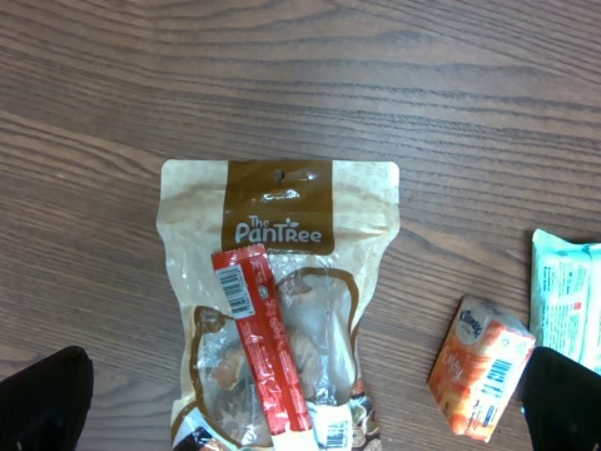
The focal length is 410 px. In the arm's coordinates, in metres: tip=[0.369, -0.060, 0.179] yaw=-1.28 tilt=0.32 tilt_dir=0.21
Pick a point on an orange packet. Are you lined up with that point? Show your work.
Orange packet: pixel (488, 346)
Spot straight below the gripper: (293, 246)
Gap right in the image ≈ 0.117 m
Gap up in the image ≈ -0.057 m
Image right, in the arm's axes = (cos(yaw), sin(yaw)) = (cos(-1.28), sin(-1.28)) = (0.287, -0.958)
Image up, in the arm's axes = (-sin(yaw), cos(yaw)) = (0.958, 0.287)
Move = gap right × image right + gap up × image up = 0.117 × (0.287, -0.958) + (-0.057) × (0.958, 0.287) = (-0.021, -0.128) m
Target = tip + move = (0.369, -0.060) + (-0.021, -0.128) = (0.348, -0.188) m
Length of the move = √((-0.021)² + (-0.128)²) = 0.130 m
Lined up (within 0.02 m)? 0.130 ≥ 0.02, so no
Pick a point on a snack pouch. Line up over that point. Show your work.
Snack pouch: pixel (594, 279)
Spot straight below the gripper: (293, 246)
Gap right in the image ≈ 0.194 m
Gap up in the image ≈ -0.022 m
Image right, in the arm's axes = (cos(yaw), sin(yaw)) = (cos(-1.28), sin(-1.28)) = (0.287, -0.958)
Image up, in the arm's axes = (-sin(yaw), cos(yaw)) = (0.958, 0.287)
Move = gap right × image right + gap up × image up = 0.194 × (0.287, -0.958) + (-0.022) × (0.958, 0.287) = (0.035, -0.192) m
Target = tip + move = (0.369, -0.060) + (0.035, -0.192) = (0.404, -0.252) m
Length of the move = √(0.035² + (-0.192)²) = 0.195 m
Already lined up (within 0.02 m)? 0.195 ≥ 0.02, so no
